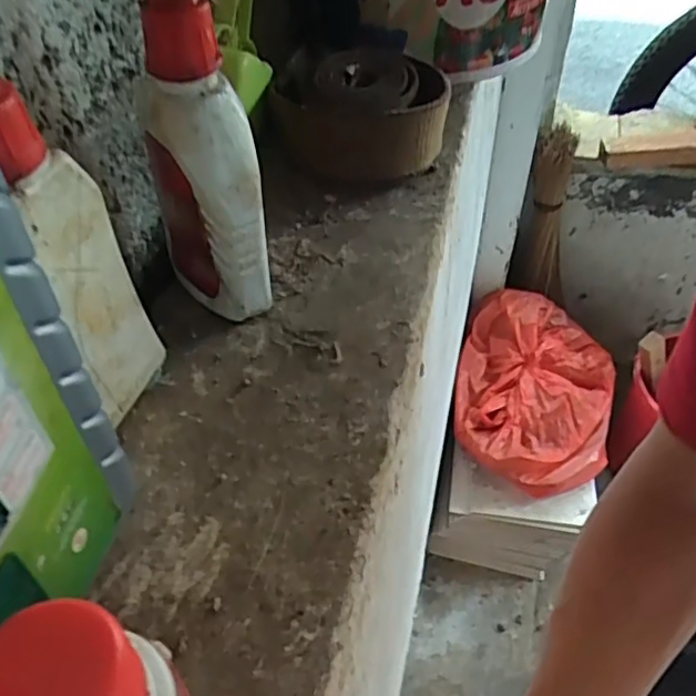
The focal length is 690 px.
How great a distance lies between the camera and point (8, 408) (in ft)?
0.540

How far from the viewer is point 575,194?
124.0 centimetres

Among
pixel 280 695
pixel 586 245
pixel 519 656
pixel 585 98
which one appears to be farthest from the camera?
pixel 585 98

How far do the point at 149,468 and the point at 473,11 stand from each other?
0.349m

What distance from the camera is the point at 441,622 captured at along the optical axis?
112.3cm

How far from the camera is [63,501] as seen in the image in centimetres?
19.6

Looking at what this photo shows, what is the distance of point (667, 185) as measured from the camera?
3.943 ft

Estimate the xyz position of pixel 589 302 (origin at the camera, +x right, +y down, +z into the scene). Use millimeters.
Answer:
(498, -95, 1414)

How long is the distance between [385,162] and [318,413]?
15.9 cm

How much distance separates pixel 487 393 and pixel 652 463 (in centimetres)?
72.6

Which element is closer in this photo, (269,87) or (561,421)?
(269,87)

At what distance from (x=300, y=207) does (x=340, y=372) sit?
4.72 inches

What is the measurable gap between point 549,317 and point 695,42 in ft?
2.175

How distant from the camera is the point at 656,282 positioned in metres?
1.354

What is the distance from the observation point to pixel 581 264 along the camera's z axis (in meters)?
1.361

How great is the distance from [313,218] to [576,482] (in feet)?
2.844

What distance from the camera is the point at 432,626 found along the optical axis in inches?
43.99

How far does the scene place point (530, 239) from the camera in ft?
4.061

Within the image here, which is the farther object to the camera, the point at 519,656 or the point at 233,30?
the point at 519,656

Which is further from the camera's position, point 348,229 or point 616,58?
point 616,58

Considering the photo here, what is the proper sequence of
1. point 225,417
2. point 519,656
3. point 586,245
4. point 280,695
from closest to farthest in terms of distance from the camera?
point 280,695
point 225,417
point 519,656
point 586,245

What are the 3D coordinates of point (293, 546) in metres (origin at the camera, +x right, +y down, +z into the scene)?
(-0.019, 0.069, 0.236)

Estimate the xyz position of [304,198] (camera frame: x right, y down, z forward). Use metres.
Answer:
(-0.024, -0.081, 0.371)
